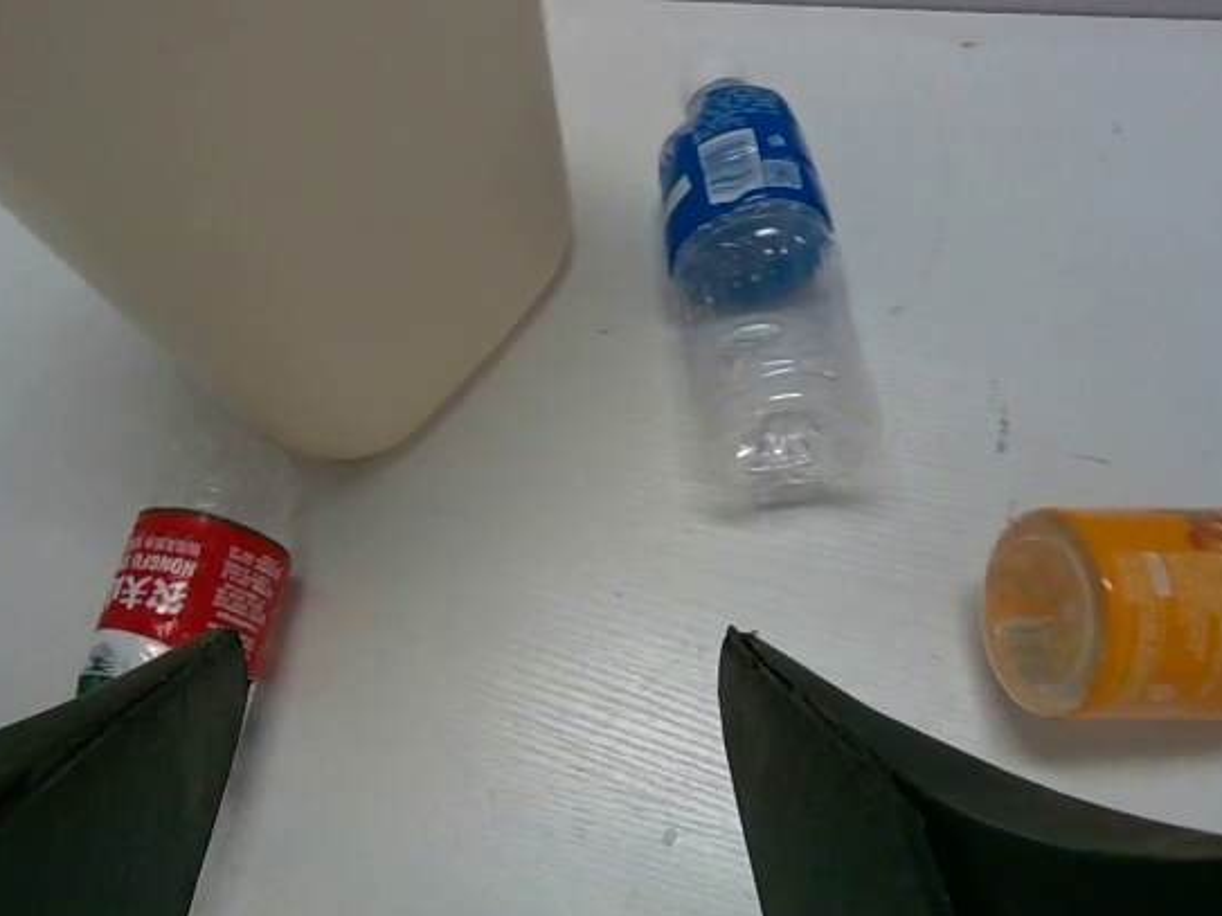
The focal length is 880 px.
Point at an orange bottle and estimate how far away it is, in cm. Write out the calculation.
Pixel: (1110, 606)
Edges: (1110, 512), (1110, 716)
Span in the image = 716 - 512 = 204 px
Physical span ≈ 5.8 cm
Distance = focal length × physical span / span in the image = 880 × 5.8 / 204 = 25.0 cm
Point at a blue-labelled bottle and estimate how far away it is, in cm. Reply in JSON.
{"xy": [791, 417], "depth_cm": 30.1}
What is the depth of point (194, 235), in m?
0.24
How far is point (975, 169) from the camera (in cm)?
38.5
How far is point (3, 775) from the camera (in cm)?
8.5
